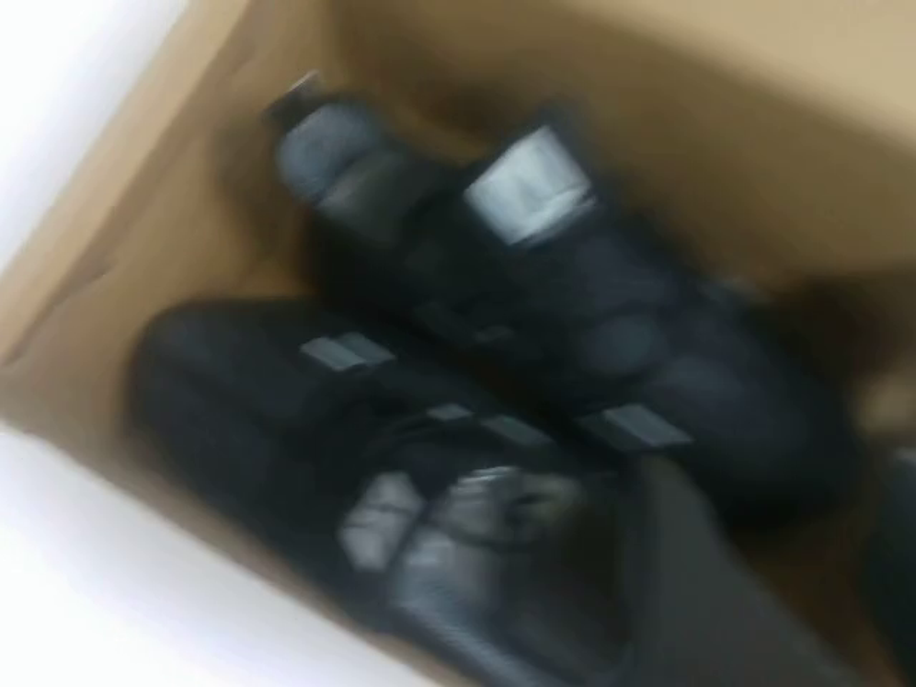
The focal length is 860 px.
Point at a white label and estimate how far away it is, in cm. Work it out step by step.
Pixel: (536, 185)
Endpoints: (488, 223), (571, 159)
Span in the image = sqrt((571 - 488)^2 + (223 - 159)^2) = 105 px
True span: about 3.6 cm
Depth = focal length * true span / span in the image = 860 * 3.6 / 105 = 29.5 cm
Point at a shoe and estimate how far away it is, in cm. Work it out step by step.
Pixel: (510, 258)
Endpoints: (293, 125), (855, 432)
Span in the image = sqrt((855 - 293)^2 + (432 - 125)^2) = 640 px
True span: about 25.1 cm
Depth = focal length * true span / span in the image = 860 * 25.1 / 640 = 33.7 cm
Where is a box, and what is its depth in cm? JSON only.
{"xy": [752, 118], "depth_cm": 29.9}
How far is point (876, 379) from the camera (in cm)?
35.5
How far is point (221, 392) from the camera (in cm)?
33.6
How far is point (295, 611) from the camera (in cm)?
38.5
